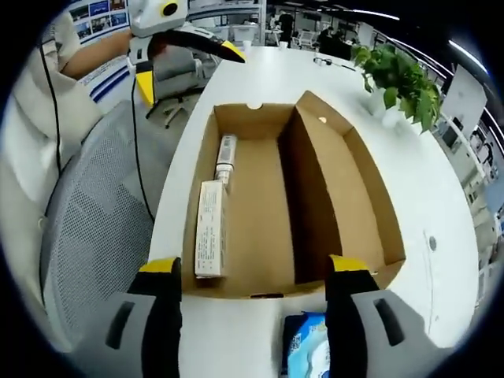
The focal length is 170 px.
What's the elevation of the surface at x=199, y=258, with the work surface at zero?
Around 0.06 m
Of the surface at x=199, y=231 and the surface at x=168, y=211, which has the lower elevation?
The surface at x=168, y=211
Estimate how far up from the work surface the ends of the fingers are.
Around 0.10 m
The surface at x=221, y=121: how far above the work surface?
Around 0.06 m
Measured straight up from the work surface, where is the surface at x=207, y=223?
Around 0.06 m
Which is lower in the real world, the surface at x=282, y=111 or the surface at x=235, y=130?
The surface at x=235, y=130
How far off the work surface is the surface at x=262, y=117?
Around 0.06 m
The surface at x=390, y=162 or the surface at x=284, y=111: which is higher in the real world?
The surface at x=284, y=111
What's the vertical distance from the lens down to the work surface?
Around 0.24 m
